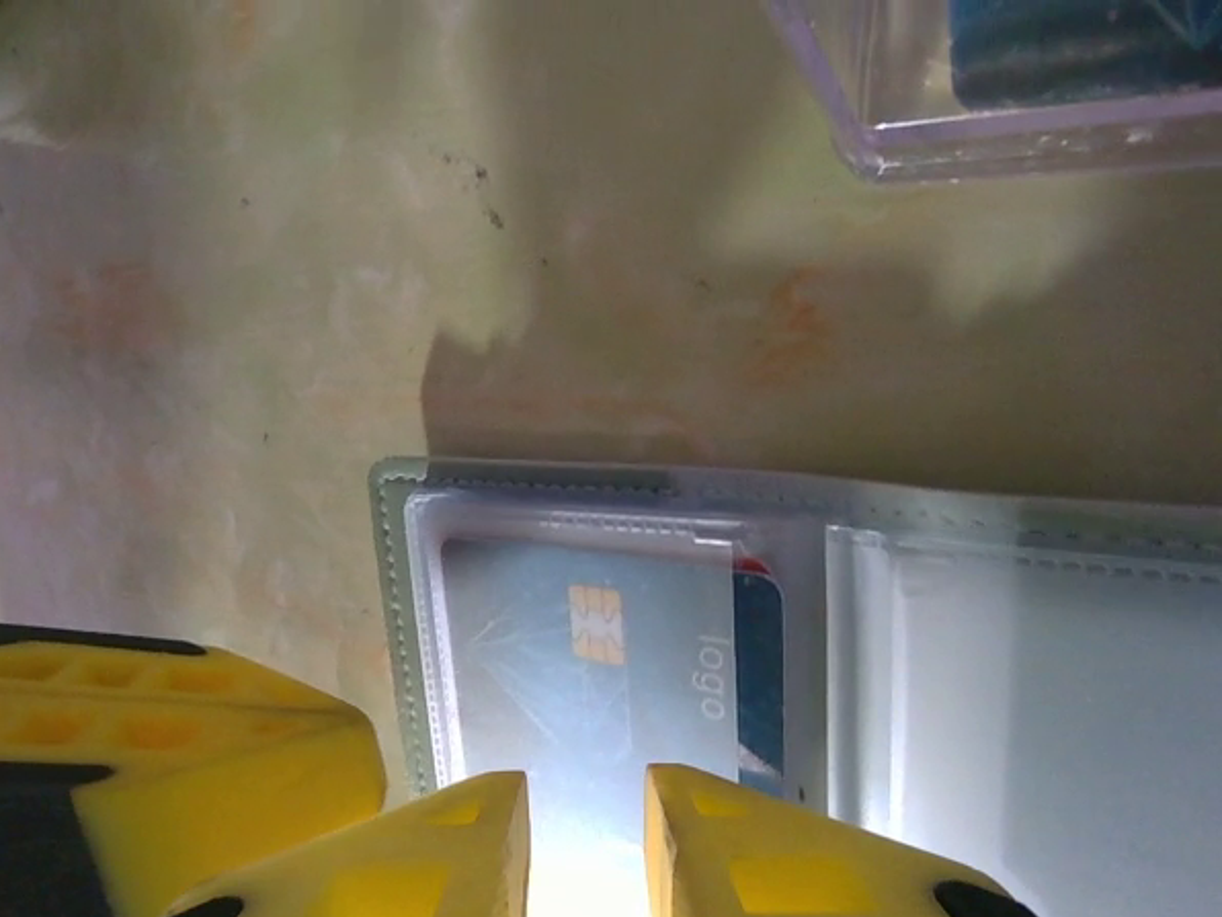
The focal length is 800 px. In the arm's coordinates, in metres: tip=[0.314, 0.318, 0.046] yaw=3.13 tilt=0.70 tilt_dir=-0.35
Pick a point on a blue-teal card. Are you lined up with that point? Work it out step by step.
Blue-teal card: pixel (566, 667)
Going straight down, the gripper lands at: (671, 740)
Error right in the picture ≈ -0.017 m
Error up in the picture ≈ 0.007 m
Picture right, in the arm's axes = (cos(yaw), sin(yaw)) = (cos(3.13), sin(3.13)) = (-1.000, 0.012)
Picture up, in the arm's axes = (-sin(yaw), cos(yaw)) = (-0.012, -1.000)
Move = error right × picture right + error up × picture up = -0.017 × (-1.000, 0.012) + 0.007 × (-0.012, -1.000) = (0.017, -0.007) m
Target = tip + move = (0.314, 0.318) + (0.017, -0.007) = (0.331, 0.311) m
Distance to move = √(0.017² + (-0.007)²) = 0.018 m
Lined up (within 0.02 m)? 0.018 < 0.02, so yes
